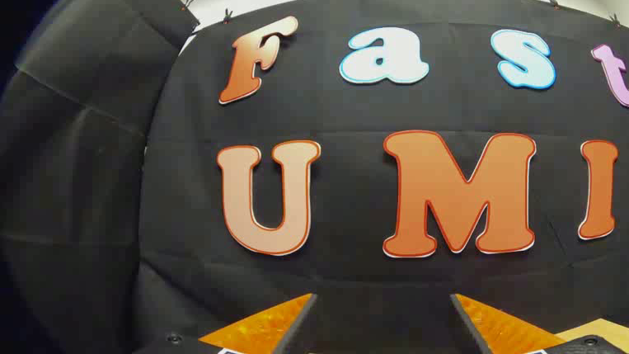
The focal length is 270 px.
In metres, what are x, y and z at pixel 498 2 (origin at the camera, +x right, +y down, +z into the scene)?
(0.571, -0.713, 0.552)

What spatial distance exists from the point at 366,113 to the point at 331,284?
504mm

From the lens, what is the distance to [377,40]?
0.69m

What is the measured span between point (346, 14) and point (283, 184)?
676mm

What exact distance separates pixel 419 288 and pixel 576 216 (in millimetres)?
487

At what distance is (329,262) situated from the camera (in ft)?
2.06

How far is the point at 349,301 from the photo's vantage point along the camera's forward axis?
24.08 inches

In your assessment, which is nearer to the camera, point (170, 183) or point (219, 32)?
point (170, 183)

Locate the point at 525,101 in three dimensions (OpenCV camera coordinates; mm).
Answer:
(535, -237, 501)

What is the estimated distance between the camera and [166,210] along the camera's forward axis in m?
0.79

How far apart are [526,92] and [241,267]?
3.222ft

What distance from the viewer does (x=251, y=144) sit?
751 millimetres

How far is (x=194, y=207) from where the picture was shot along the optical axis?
78.5 cm

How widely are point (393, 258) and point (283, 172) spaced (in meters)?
0.36

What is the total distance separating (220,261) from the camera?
28.94 inches

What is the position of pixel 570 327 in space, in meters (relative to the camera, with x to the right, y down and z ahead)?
(0.733, 0.541, 0.376)

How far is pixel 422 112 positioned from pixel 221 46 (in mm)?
840

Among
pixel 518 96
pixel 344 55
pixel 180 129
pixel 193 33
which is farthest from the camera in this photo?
pixel 193 33

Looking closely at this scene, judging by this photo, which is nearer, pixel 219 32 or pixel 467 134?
pixel 467 134

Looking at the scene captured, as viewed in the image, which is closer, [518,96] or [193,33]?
[518,96]

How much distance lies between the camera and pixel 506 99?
0.52m

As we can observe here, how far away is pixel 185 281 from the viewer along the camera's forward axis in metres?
0.75

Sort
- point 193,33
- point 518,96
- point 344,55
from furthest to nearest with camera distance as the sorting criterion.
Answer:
point 193,33 → point 344,55 → point 518,96
